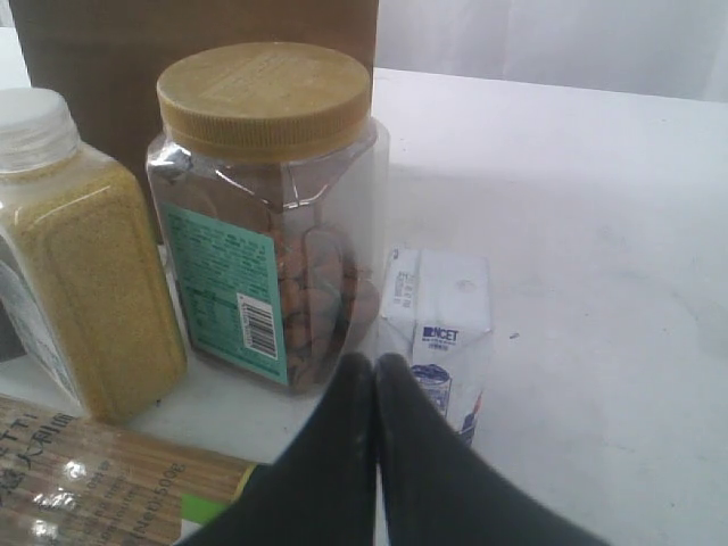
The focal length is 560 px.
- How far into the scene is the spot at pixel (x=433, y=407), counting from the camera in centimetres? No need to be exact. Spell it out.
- nine centimetres
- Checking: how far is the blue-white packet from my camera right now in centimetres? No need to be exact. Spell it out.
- twenty-three centimetres
